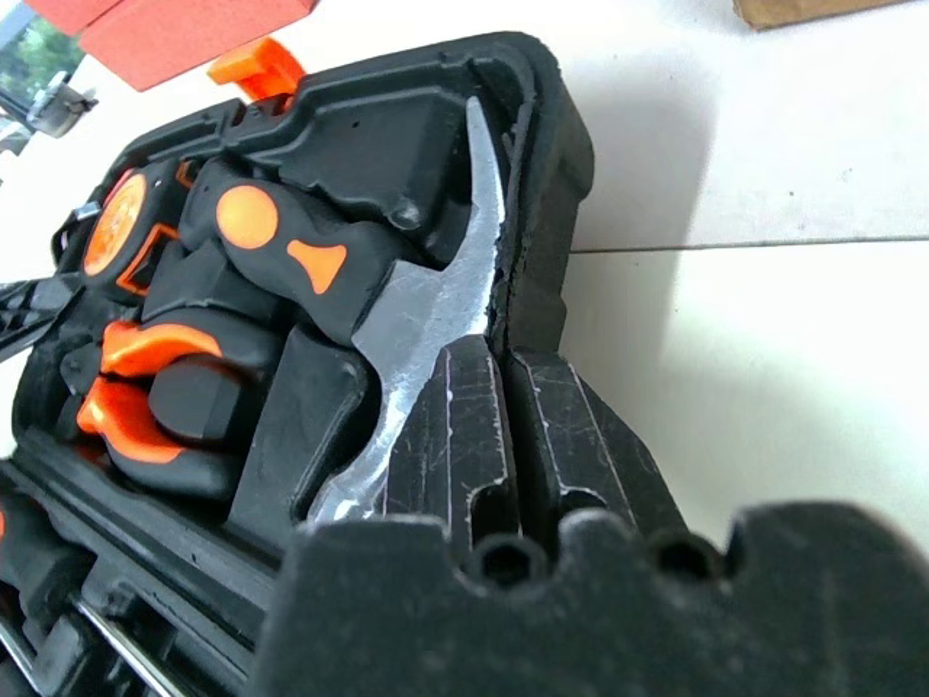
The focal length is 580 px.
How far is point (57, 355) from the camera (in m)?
0.236
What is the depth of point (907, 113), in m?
0.119
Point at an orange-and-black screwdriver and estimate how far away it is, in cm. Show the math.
Location: (285, 238)
Edge pixels: (261, 287), (318, 199)
Size in the image = √((318 - 261)² + (287 - 199)²) = 105 px
Actual size ≈ 2.8 cm
Distance = focal length · actual size / size in the image = 580 · 2.8 / 105 = 15.5 cm
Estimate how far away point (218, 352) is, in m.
0.156
